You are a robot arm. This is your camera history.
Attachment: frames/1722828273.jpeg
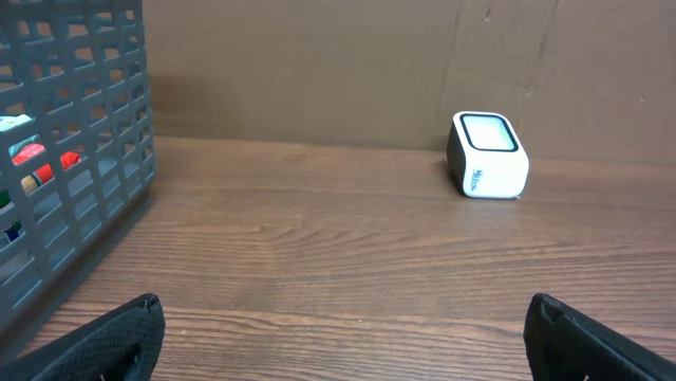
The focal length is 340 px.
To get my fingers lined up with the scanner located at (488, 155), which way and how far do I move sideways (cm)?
right by 19.9
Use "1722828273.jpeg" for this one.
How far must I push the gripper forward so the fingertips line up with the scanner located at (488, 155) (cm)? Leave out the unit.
36.1
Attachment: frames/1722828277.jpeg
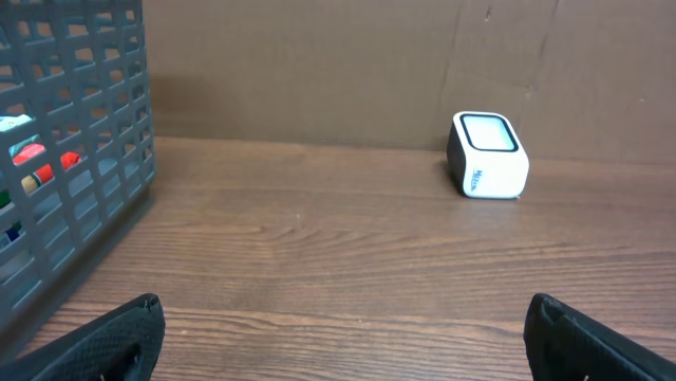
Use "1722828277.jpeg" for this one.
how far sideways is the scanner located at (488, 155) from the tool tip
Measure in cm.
right by 19.9
